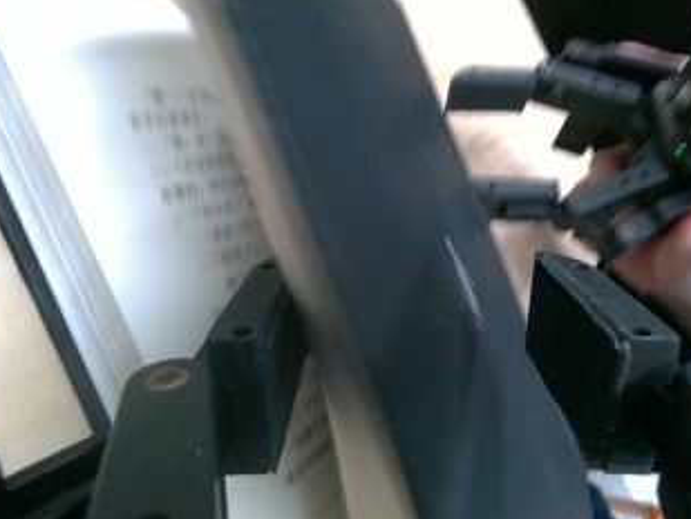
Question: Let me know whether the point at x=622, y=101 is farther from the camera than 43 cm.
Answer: No.

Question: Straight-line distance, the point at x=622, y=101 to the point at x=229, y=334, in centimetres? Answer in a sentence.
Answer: The direct distance between the point at x=622, y=101 and the point at x=229, y=334 works out to 21.8 cm.

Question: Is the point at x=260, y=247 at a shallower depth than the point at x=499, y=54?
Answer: Yes.

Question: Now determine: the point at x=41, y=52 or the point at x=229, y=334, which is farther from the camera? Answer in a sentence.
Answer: Of the point at x=41, y=52 and the point at x=229, y=334, the one with the larger depth is the point at x=41, y=52.

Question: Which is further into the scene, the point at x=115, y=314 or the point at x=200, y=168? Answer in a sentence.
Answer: Of the point at x=115, y=314 and the point at x=200, y=168, the one farther from the camera is the point at x=200, y=168.

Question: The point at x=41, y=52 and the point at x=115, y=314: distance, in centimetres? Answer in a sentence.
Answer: Taking depth into account, the point at x=41, y=52 and the point at x=115, y=314 are 7.1 cm apart.

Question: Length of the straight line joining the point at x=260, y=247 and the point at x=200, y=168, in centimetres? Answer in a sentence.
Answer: distance from the point at x=260, y=247 to the point at x=200, y=168 is roughly 3.1 cm

